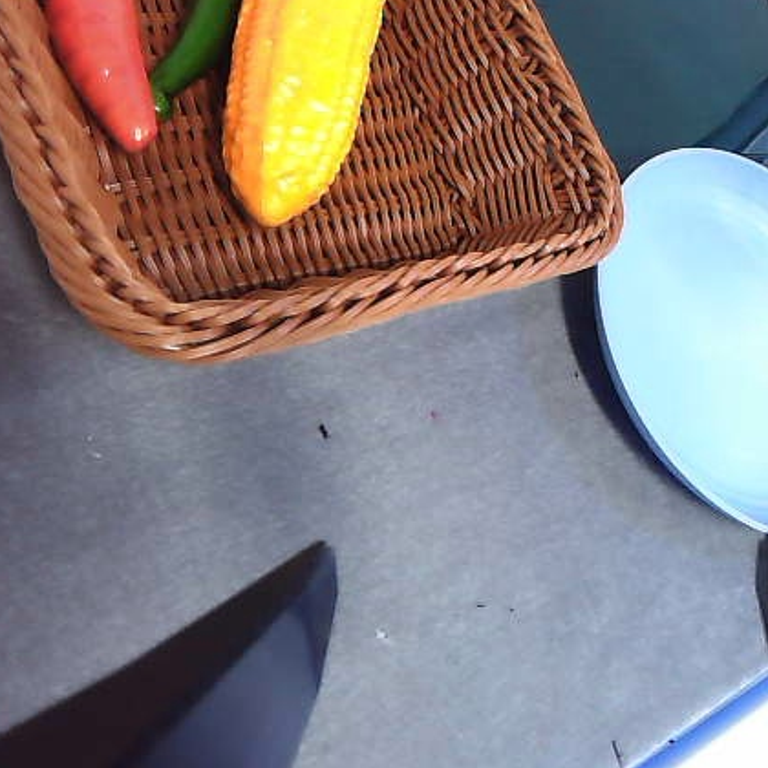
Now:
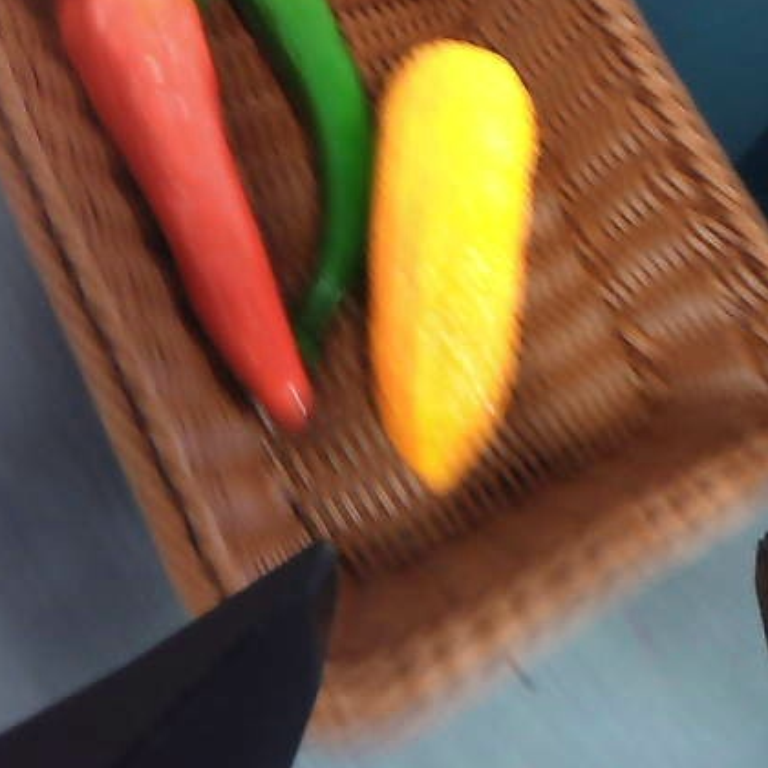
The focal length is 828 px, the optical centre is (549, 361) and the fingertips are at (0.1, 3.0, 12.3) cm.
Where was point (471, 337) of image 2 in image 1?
[319, 87]
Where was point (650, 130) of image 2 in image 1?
out of view
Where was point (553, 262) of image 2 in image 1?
[391, 107]
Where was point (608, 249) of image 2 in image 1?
[440, 101]
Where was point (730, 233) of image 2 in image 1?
[548, 87]
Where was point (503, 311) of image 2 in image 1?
[350, 82]
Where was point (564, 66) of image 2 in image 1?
out of view
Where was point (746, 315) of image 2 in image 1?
[552, 152]
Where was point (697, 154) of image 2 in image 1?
[527, 21]
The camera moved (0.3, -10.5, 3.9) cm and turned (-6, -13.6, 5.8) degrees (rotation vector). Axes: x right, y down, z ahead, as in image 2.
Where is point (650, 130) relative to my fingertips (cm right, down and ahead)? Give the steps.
Same point in image 1: out of view, so can't triangulate
Depth ≈ 28.2 cm
Right of the camera = (x - centre x) · depth / focal length = (650 - 549) · 28.2 / 828 = 3.4 cm
Down from the camera = (y - centre y) · depth / focal length = (130 - 361) · 28.2 / 828 = -7.9 cm
From the fingertips = (right, down, depth) - fingertips = (3.4, -7.9, 28.2) - (0.1, 3.0, 12.3) = (3.3, -10.9, 15.9) cm
Between the fingers? no
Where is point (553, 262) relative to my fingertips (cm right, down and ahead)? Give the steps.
Same point in image 1: (391, 107)
Lens distortion: small
With the camera's turn undone = (391, 107) rotated by (6, 13.6, -5.8) degrees = (557, 23)
Parallax in y = 23 - 262 = -239 px
Pixels from centre = 23 - 361 = -338 px
Depth = (focal length · move down - pixels from centre · move ahead) / parallax = (828 · (-10.5) - (-338) · 3.9) / (-239) = (-8694 - (-1318.2)) / (-239) = -7375.8 / (-239) = 30.9 cm
Right of the camera = (x - centre x) · depth / focal length = (553 - 549) · 30.9 / 828 = 0.1 cm
Down from the camera = (y - centre y) · depth / focal length = (262 - 361) · 30.9 / 828 = -3.7 cm
From the fingertips = (right, down, depth) - fingertips = (0.1, -3.7, 30.9) - (0.1, 3.0, 12.3) = (0.0, -6.7, 18.6) cm
Between the fingers? no
